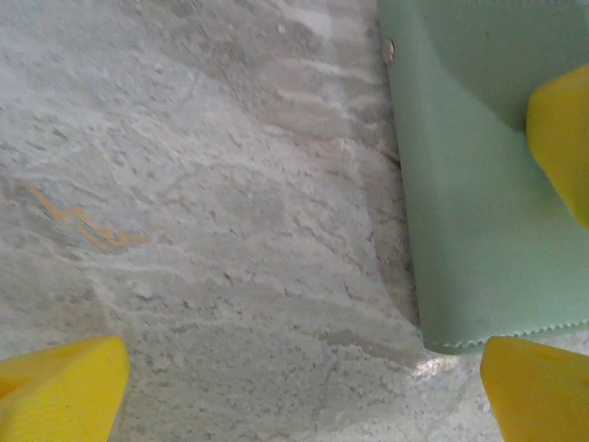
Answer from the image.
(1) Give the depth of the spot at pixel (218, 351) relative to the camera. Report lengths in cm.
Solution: It's about 10.4 cm away.
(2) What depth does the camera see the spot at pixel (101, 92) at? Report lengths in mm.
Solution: The depth is 99 mm.
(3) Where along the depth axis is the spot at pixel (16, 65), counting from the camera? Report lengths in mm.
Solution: I'd estimate 95 mm.
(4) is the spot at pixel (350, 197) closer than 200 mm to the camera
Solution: yes
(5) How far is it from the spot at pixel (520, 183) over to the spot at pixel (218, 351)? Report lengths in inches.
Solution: It's about 3.9 in.
